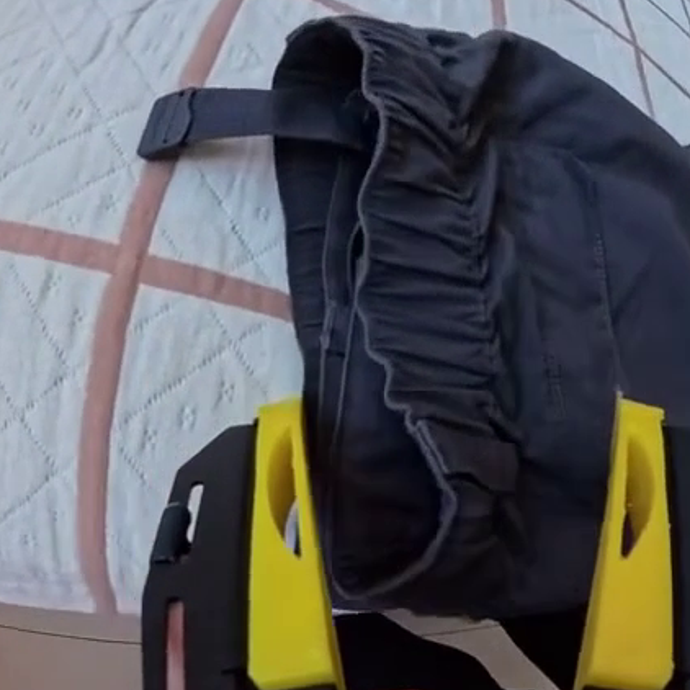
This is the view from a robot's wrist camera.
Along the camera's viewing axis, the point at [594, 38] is 308 millimetres out.
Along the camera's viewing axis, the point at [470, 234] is 149 millimetres out.
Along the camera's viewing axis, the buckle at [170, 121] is 158 millimetres out.
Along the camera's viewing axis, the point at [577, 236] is 183 millimetres out.
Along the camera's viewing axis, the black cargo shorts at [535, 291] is 167 millimetres out.
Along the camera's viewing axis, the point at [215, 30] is 187 millimetres out.
